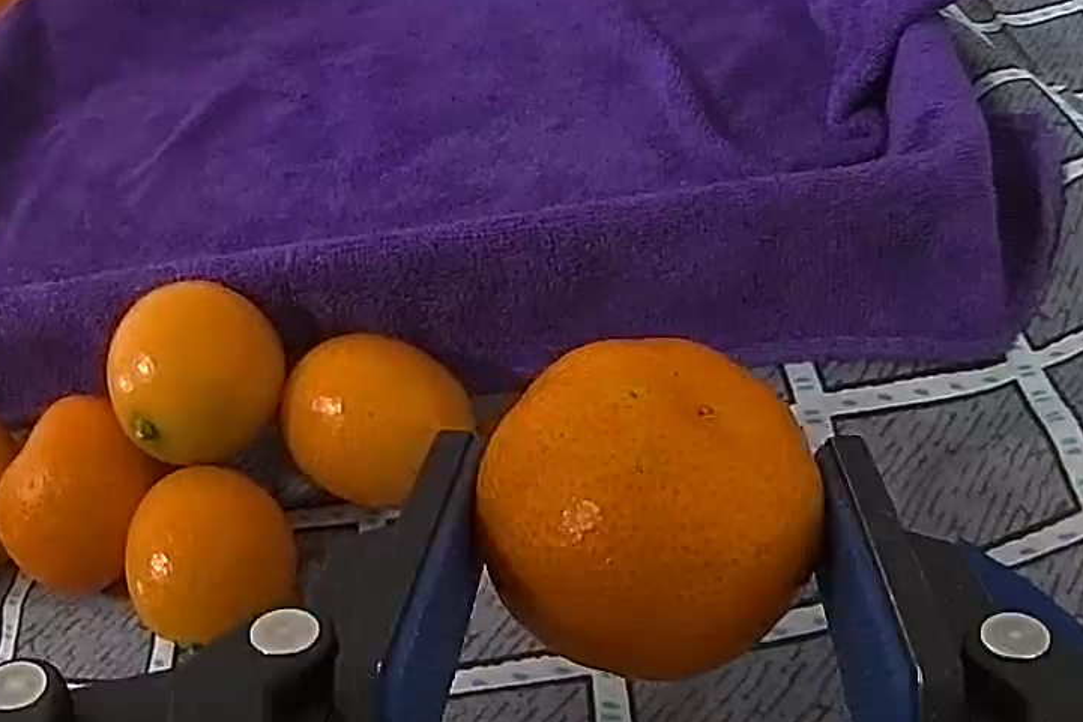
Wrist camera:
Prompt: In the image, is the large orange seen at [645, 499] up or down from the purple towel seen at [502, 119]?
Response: Down.

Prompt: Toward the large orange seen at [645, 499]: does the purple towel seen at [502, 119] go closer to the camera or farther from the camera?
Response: Closer.

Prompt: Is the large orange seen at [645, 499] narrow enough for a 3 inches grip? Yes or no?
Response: Yes.

